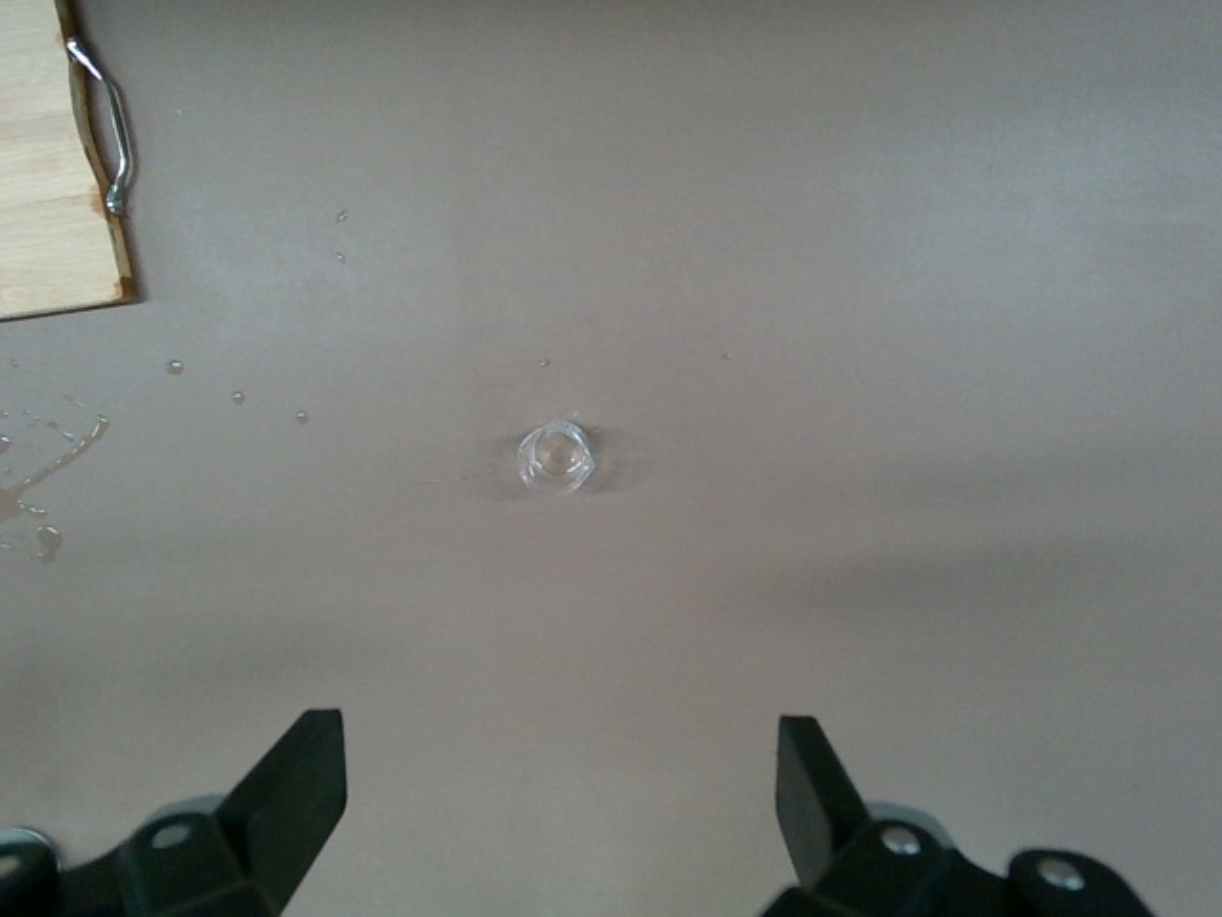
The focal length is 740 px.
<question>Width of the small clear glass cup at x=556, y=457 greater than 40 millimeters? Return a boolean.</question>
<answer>true</answer>
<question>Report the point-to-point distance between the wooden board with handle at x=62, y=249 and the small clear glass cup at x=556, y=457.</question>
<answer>approximately 388 millimeters</answer>
